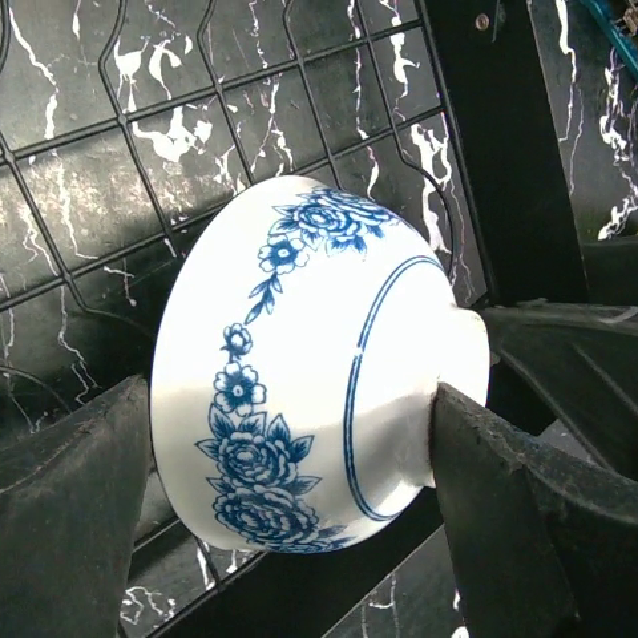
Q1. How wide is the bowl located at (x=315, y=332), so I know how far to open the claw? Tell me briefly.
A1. Probably around 73 mm.

